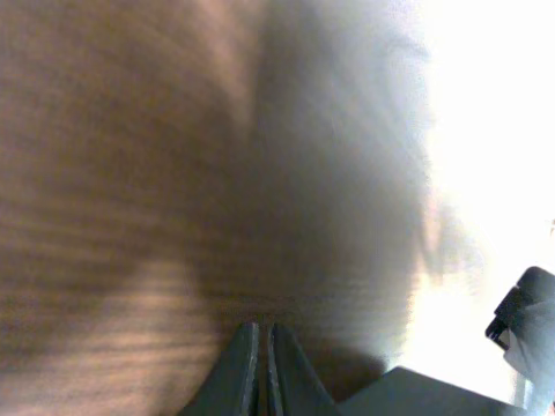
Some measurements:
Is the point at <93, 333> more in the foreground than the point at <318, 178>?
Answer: Yes.
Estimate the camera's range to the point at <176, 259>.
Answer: Roughly 12.5 cm.
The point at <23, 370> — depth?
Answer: Roughly 9.0 cm.
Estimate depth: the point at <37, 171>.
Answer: Roughly 9.0 cm.
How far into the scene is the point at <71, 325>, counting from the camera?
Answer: Roughly 9.9 cm.
